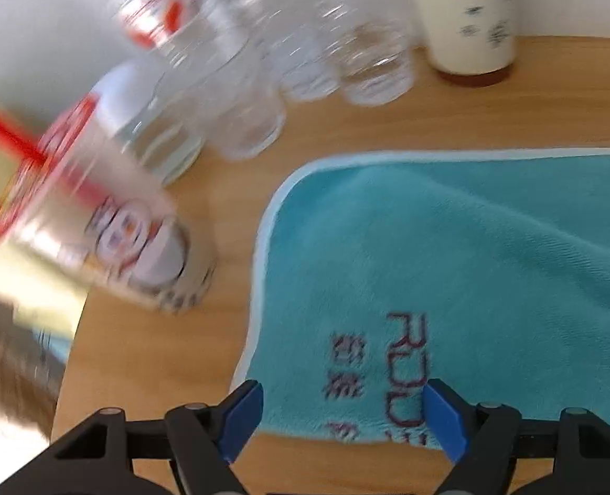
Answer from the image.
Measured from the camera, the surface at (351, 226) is 23.3 cm away.
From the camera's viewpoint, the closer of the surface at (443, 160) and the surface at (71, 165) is the surface at (71, 165).
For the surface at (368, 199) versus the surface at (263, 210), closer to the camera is the surface at (368, 199).
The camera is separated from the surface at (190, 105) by 26.3 cm.
